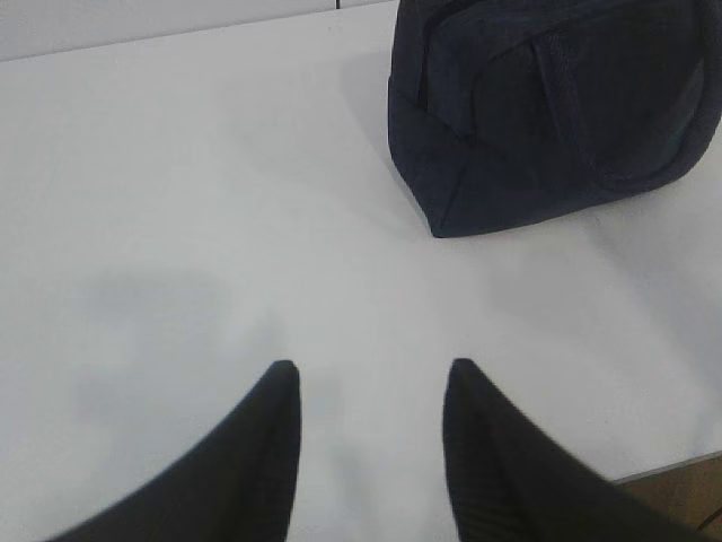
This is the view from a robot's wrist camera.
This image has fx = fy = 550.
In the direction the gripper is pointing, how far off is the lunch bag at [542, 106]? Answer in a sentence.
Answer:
Only counting the approach direction, the lunch bag at [542, 106] is forward of the fingertip plane by 234 millimetres.
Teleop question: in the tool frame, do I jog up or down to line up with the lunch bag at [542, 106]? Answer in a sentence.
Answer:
In the end effector's frame, the vertical direction toward the lunch bag at [542, 106] is up.
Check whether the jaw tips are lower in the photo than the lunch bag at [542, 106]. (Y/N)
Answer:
Y.
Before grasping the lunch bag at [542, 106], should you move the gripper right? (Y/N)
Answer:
Y
